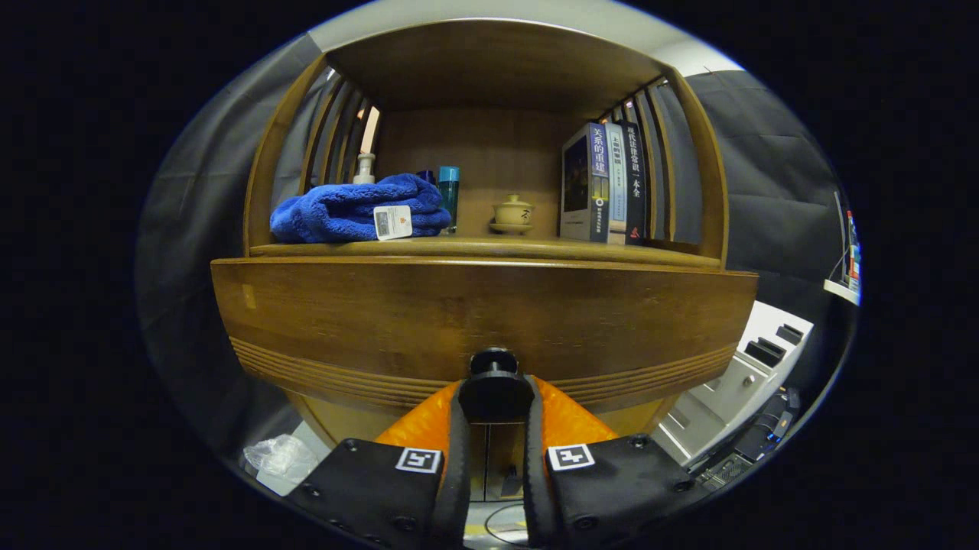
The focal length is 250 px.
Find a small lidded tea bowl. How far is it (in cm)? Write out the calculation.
Pixel: (512, 213)
Edges: (493, 213), (531, 216)
Apparent size = sqrt((531 - 493)^2 + (216 - 213)^2) = 38 px
True size: about 7.3 cm
Distance = focal length * true size / apparent size = 250 * 7.3 / 38 = 48.0 cm
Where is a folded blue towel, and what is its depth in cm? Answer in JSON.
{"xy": [356, 209], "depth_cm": 19.0}
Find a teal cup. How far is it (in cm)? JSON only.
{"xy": [449, 191], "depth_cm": 42.8}
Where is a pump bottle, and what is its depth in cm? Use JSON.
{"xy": [364, 167], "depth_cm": 39.0}
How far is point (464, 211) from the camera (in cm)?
54.0
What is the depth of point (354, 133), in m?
0.351
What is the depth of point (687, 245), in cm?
27.5
